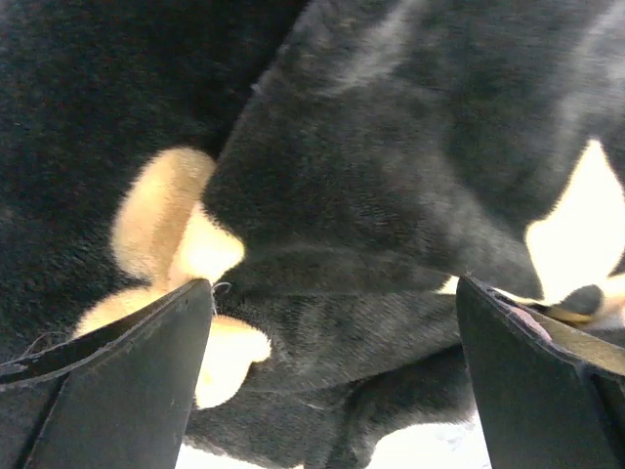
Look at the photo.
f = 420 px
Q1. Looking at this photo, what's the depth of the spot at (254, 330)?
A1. Estimated at 0.169m.

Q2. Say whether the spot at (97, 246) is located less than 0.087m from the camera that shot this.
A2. No

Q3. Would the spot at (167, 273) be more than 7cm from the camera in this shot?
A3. Yes

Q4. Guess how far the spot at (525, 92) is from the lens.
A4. 0.118m.

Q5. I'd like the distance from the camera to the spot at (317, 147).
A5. Looks like 0.117m.

